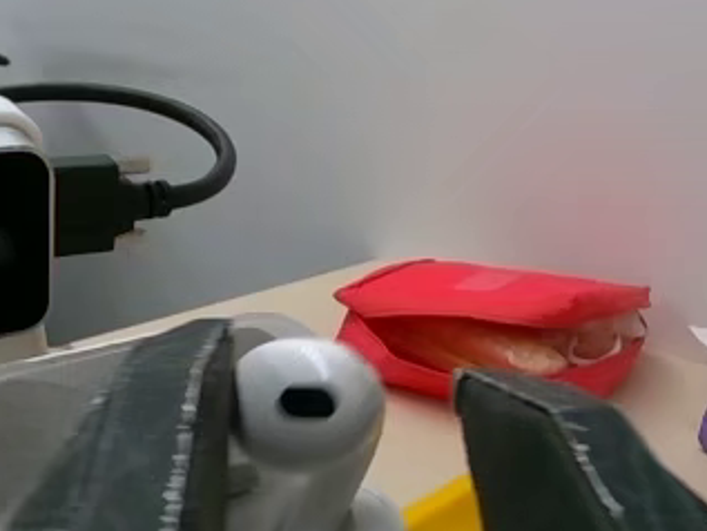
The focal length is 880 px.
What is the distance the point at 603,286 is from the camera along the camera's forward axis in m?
0.706

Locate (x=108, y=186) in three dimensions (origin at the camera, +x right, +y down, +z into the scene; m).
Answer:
(-0.056, -0.018, 0.197)

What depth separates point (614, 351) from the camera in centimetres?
67.0

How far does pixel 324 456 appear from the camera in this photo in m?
0.096

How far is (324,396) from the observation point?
96mm

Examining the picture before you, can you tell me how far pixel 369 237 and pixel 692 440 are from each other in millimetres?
445

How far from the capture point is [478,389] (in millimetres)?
91

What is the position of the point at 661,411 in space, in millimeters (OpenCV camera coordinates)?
(229, 110, 669)

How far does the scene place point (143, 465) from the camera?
0.064 metres

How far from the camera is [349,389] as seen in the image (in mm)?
97

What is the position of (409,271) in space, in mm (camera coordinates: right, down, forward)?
(49, 6, 800)

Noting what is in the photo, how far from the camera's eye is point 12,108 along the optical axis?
0.556 ft

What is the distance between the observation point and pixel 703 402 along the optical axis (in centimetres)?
68.5
